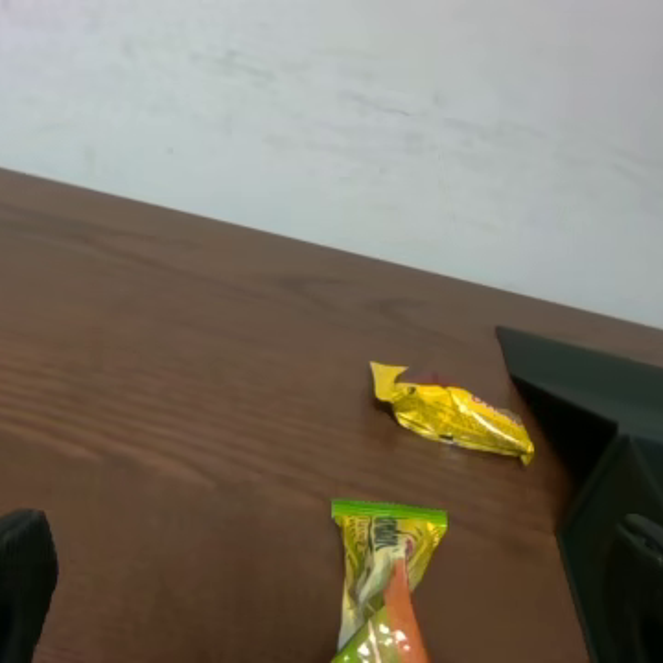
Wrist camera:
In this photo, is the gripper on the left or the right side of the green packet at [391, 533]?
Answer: left
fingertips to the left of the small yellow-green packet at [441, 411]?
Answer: yes
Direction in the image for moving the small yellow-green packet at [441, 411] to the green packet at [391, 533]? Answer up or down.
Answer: down
